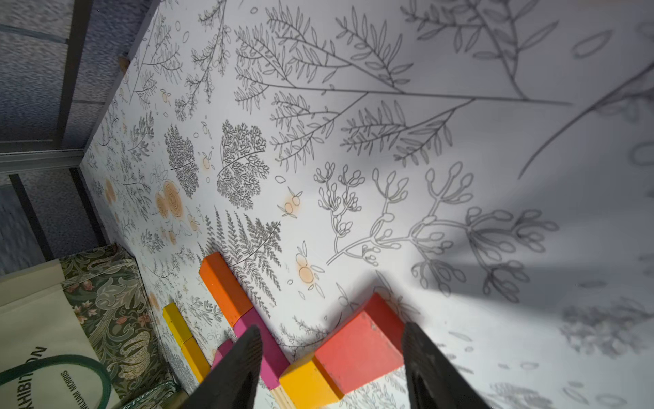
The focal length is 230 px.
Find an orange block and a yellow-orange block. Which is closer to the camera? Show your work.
Orange block: at (221, 283), depth ≈ 20.2 cm
Yellow-orange block: at (173, 318), depth ≈ 33.6 cm
Comparison: 20.2 < 33.6
Answer: orange block
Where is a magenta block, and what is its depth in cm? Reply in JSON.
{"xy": [276, 364], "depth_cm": 18.7}
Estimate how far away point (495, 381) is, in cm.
9.9
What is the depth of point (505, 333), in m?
0.092
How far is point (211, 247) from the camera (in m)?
0.228
